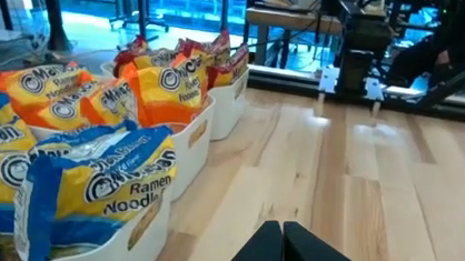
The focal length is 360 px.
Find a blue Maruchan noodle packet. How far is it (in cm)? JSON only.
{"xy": [87, 189], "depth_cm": 18.9}
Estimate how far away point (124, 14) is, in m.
3.840
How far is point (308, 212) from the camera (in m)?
0.390
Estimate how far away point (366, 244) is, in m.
0.352
